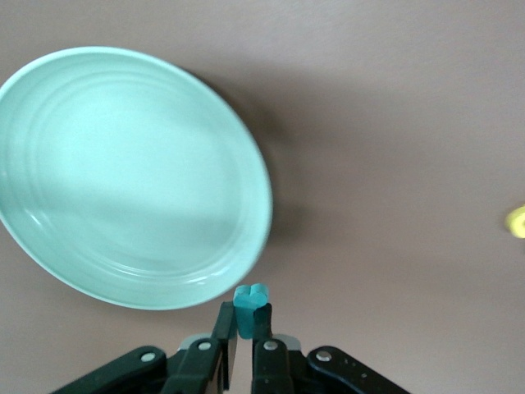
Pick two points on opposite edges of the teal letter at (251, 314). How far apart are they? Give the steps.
Real size ≈ 2.5 cm
Edges: (251, 286), (251, 338)
Size in pixels = 338 - 286 = 52 px
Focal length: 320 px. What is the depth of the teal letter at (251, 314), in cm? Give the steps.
Distance from the camera = focal length * real size / size in pixels = 320 * 2.5 / 52 = 15.4 cm
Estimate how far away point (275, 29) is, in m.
0.193
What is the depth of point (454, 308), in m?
0.286
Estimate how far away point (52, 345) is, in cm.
32.7
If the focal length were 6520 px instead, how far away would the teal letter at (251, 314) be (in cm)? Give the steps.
Distance from the camera = focal length * real size / size in pixels = 6520 * 2.5 / 52 = 313.5 cm
